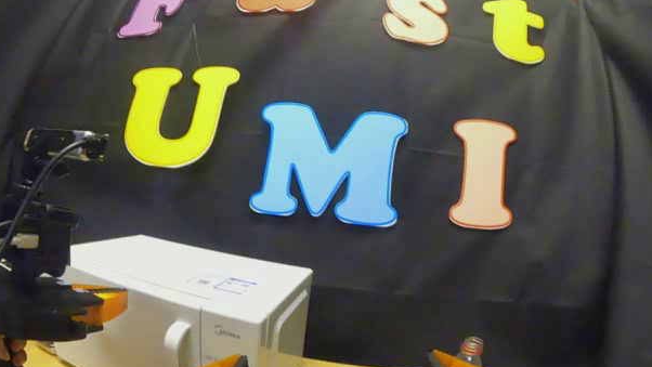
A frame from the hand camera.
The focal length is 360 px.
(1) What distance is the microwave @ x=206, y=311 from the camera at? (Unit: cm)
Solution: 36.4 centimetres.
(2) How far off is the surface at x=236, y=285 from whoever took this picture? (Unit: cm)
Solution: 46.5 centimetres.
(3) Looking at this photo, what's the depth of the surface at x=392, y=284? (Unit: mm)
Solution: 776 millimetres.
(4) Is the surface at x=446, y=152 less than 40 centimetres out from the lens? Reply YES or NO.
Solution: NO.
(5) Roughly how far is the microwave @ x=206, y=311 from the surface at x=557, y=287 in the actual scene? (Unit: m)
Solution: 0.795 metres.
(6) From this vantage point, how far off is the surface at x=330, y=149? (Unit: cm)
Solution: 82.3 centimetres.
